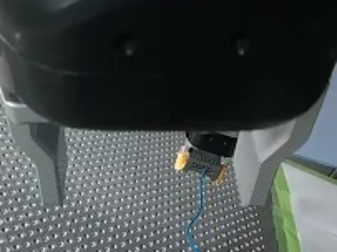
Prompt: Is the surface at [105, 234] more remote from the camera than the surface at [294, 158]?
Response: No.

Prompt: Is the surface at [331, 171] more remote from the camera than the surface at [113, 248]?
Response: Yes.

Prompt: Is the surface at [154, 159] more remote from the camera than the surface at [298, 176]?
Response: No.

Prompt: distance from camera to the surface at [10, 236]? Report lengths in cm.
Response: The camera is 58.1 cm from the surface at [10, 236].

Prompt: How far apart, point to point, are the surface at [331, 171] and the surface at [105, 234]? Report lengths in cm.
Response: roughly 68.9 cm

